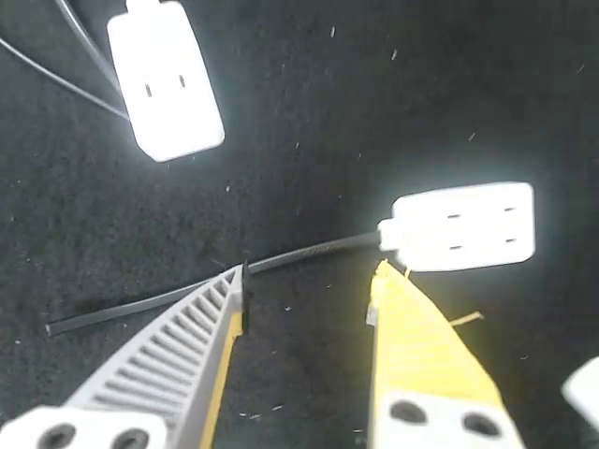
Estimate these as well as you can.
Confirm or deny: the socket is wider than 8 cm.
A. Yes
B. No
B. No
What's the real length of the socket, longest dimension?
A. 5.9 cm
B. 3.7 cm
A. 5.9 cm
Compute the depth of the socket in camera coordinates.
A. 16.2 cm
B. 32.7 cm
A. 16.2 cm
